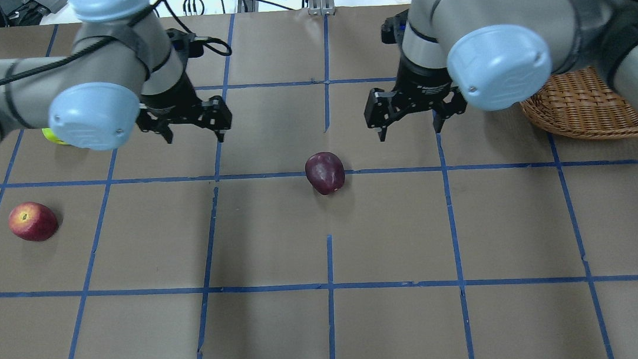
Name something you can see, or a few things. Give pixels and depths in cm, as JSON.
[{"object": "red yellow apple", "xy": [30, 221], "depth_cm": 80.6}, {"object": "black power adapter", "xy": [248, 0], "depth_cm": 117.2}]
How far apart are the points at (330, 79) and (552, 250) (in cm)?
59.7
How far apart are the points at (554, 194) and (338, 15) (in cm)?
66.1
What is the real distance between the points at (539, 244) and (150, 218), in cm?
78.5
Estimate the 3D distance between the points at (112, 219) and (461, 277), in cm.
71.9
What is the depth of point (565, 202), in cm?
83.2
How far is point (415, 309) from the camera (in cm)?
76.1
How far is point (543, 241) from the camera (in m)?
0.799
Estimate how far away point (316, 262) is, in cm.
80.4
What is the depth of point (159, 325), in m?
0.772
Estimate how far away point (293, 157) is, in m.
0.903
